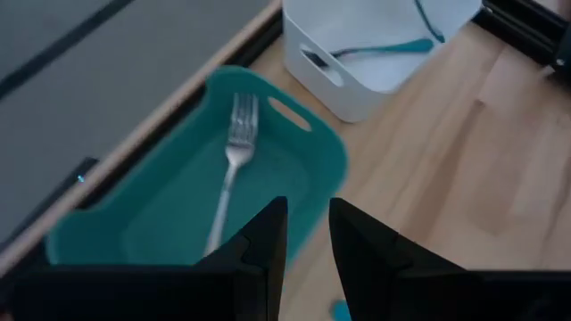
Q1. Which way must you shift to be aligned with the teal bin near (178, 214): left or right? Use a full sentence.
A1. Compared with the jaws, the teal bin near (178, 214) is off to the left.

Q2. Homework: in the wrist camera image, how far above or below the gripper axis is the teal bin near (178, 214)? Round it. Use a full sentence.
A2. In the gripper frame, the vertical correction needed to align with the teal bin near (178, 214) is 8 cm down.

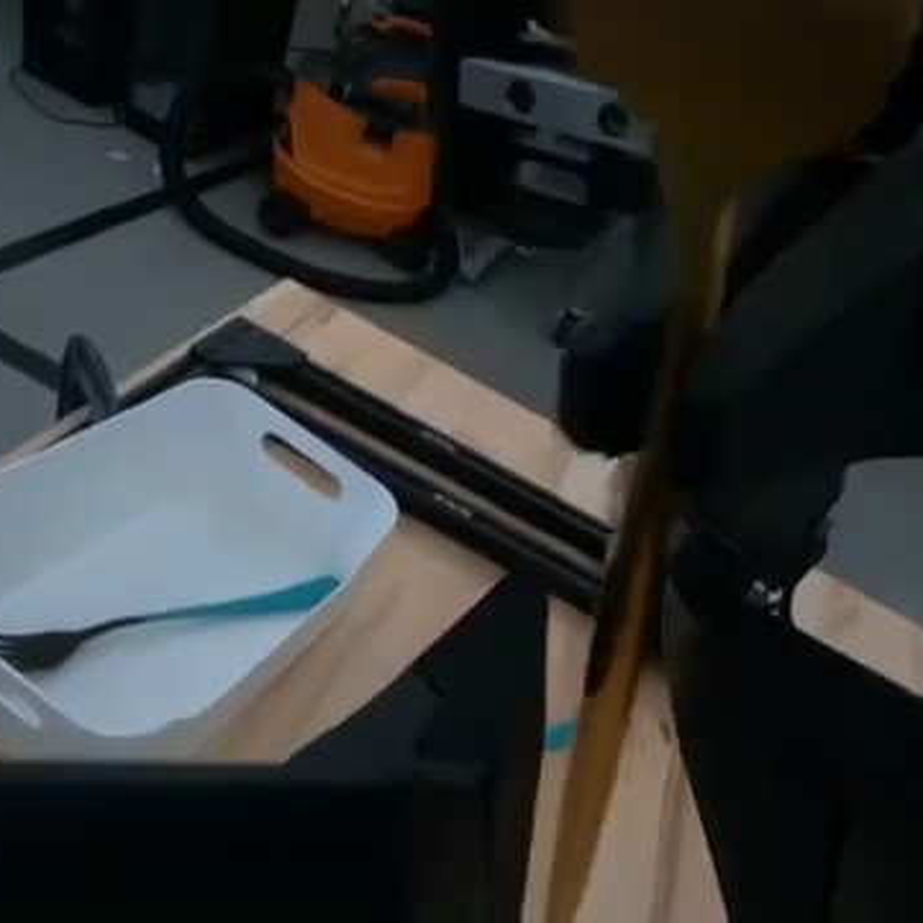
Q3. Which way must you shift to be aligned with the white bin near (126, 555): left or right? Use a full sentence.
A3. Compared with the jaws, the white bin near (126, 555) is off to the left.

